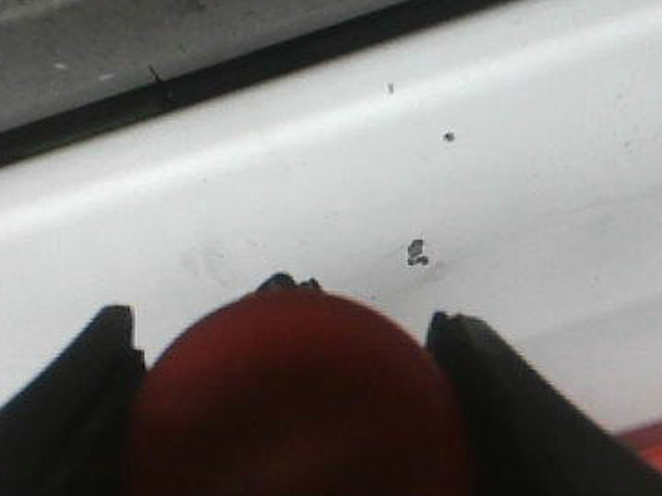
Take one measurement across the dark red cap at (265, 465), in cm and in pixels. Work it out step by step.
Real size ~ 3.7 cm
Edge pixels: (125, 465), (467, 465)
Size in pixels = 467 - 125 = 342 px
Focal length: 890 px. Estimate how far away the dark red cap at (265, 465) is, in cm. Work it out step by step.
Depth = focal length * real size / size in pixels = 890 * 3.7 / 342 = 9.6 cm
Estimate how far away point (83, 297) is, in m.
0.260
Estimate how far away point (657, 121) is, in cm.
25.9
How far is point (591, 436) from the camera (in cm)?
8.8
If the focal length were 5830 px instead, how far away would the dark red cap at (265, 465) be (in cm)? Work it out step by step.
Depth = focal length * real size / size in pixels = 5830 * 3.7 / 342 = 63.1 cm
